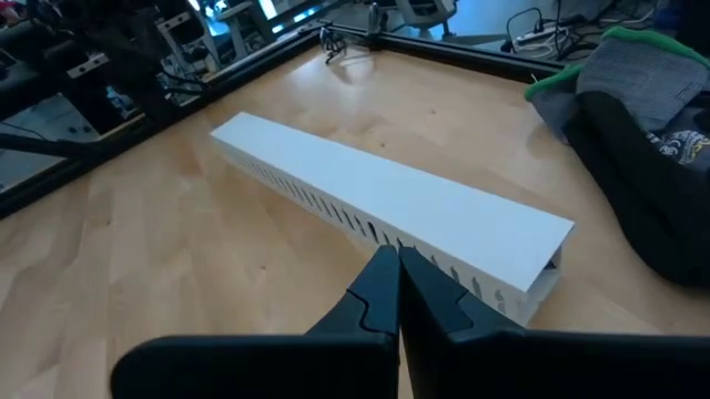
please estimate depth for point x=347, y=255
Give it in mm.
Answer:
Close to 298 mm.
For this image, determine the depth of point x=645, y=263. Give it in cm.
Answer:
That's 21.6 cm.
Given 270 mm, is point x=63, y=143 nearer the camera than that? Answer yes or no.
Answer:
No
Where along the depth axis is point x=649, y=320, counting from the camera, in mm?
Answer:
193 mm.
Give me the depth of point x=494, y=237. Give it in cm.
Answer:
Depth: 20.4 cm.
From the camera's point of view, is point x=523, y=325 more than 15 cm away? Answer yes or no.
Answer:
Yes
